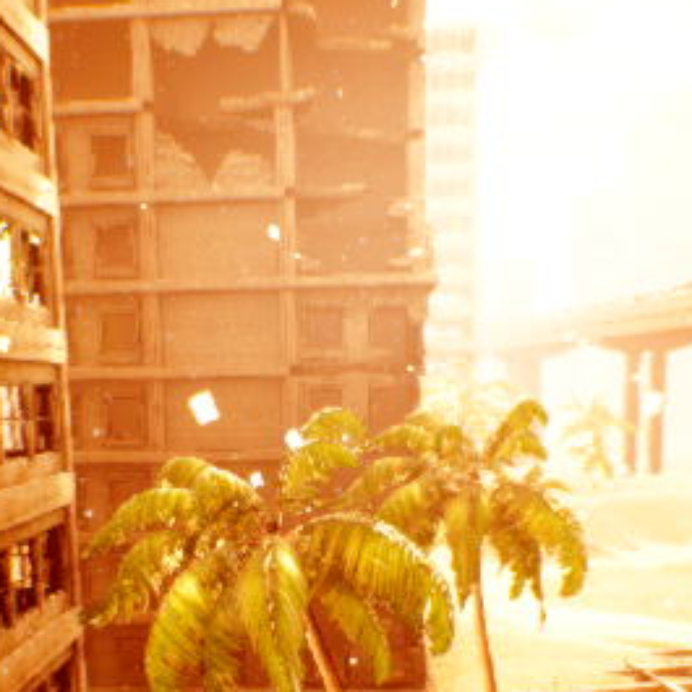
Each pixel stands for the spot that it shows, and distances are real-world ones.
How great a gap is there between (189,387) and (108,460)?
4105mm

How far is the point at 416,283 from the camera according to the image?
30.9 m

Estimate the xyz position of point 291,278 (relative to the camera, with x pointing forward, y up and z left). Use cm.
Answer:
(3097, 219, 207)

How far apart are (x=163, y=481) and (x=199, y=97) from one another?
24.9 metres

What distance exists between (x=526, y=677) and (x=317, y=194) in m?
20.5

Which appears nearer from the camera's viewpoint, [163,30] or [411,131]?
[163,30]

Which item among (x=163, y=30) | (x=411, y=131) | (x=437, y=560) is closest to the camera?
(x=163, y=30)

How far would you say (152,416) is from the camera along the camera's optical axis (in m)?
31.0

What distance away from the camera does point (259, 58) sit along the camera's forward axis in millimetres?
35625

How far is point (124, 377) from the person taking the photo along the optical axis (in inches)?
1214

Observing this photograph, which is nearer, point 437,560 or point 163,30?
point 163,30

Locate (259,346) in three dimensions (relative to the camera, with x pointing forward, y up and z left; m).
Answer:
(31.24, -0.20, 3.26)

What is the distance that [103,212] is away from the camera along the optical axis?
31.6 m

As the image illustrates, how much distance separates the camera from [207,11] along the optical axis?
103 ft

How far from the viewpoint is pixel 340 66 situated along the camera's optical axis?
119 feet

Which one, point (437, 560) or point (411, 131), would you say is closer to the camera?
point (411, 131)

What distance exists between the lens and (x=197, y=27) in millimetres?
31828

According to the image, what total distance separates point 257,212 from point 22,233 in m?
14.2

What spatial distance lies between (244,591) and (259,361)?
56.8ft

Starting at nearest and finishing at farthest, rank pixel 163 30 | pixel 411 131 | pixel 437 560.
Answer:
pixel 163 30
pixel 411 131
pixel 437 560

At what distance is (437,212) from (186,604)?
6671 cm

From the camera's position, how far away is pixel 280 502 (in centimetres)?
1739

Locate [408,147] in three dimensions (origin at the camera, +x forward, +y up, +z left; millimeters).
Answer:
(36302, 7632, -2388)
